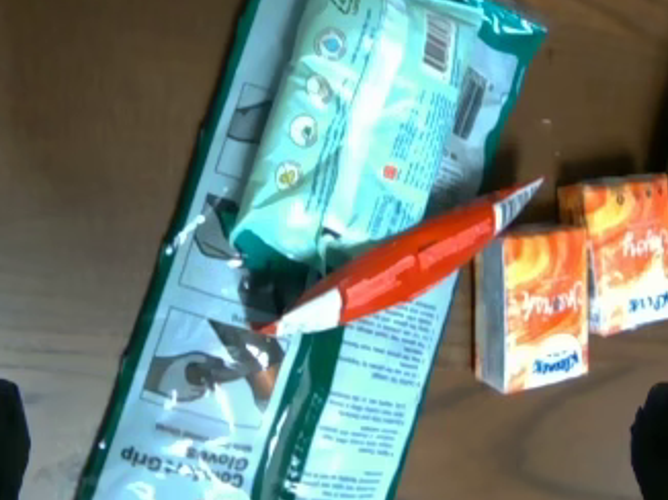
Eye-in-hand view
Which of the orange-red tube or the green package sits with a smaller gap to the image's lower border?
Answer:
the green package
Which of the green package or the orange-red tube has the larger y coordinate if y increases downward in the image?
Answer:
the green package
